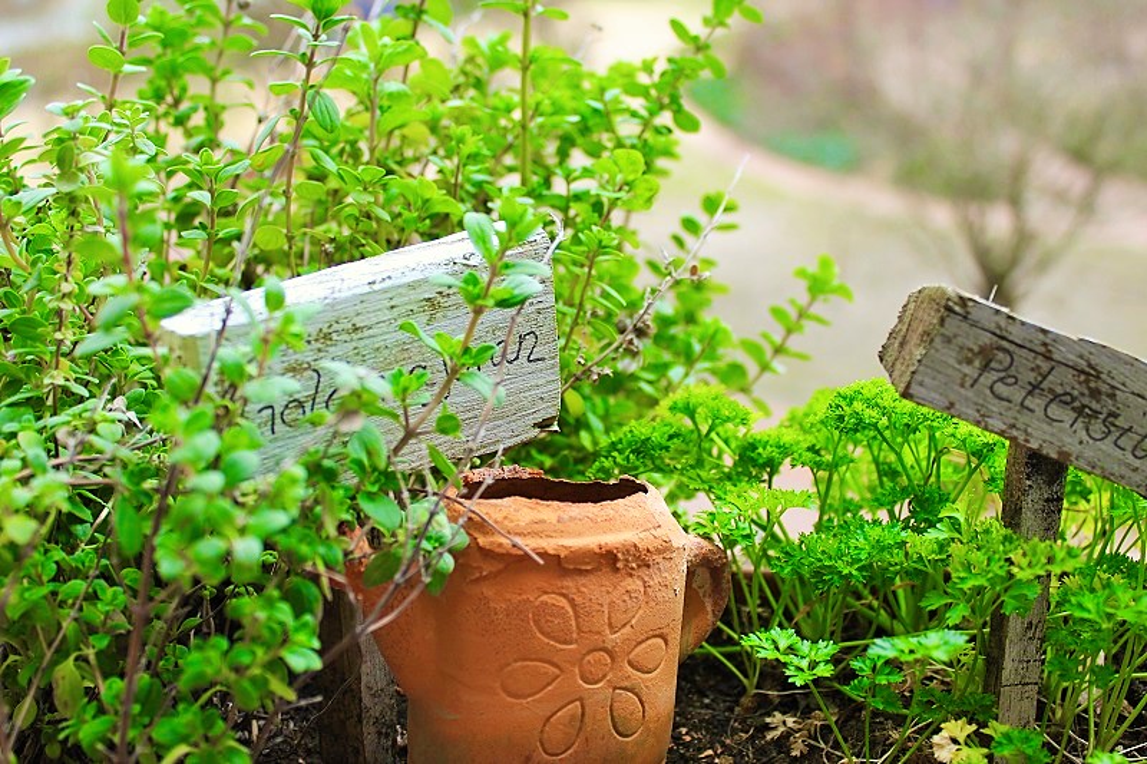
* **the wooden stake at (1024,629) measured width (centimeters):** 2.2
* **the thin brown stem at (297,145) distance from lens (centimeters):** 75.8
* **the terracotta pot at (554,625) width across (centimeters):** 13.0
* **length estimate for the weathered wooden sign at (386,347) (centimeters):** 14.6
